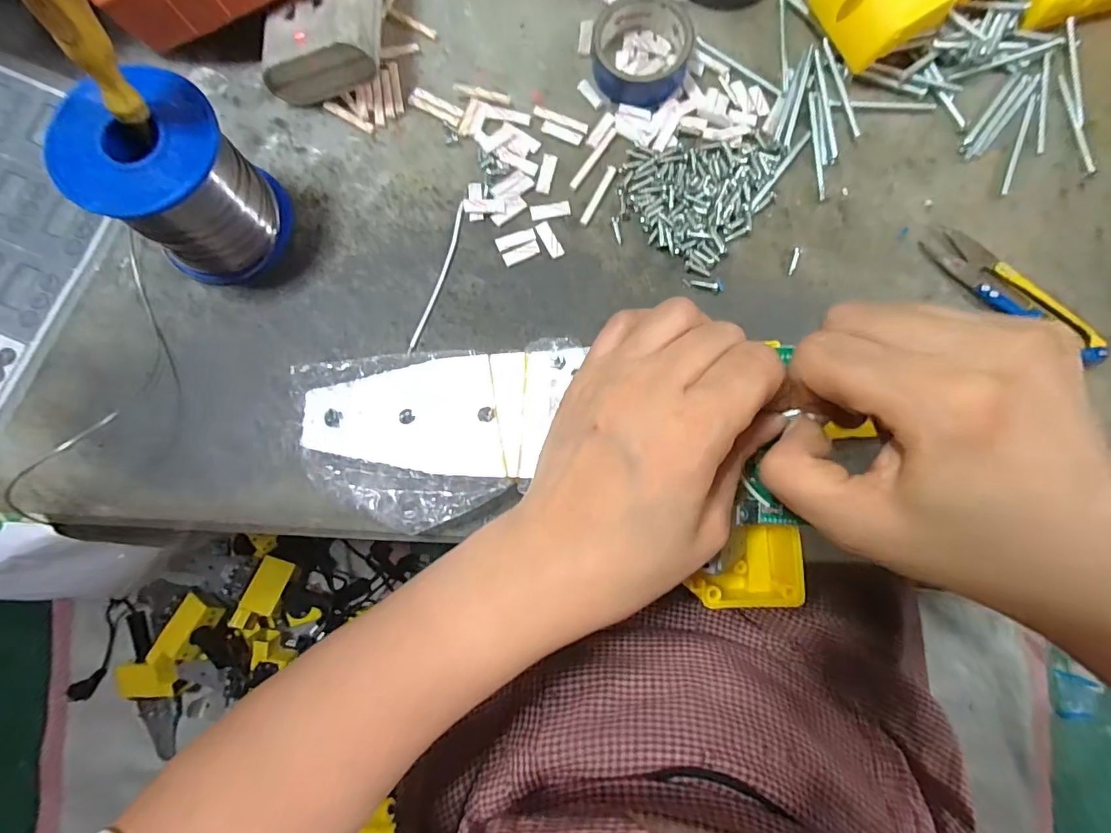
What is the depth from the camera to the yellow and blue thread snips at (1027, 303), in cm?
25.4
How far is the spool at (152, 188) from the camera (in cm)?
22.4
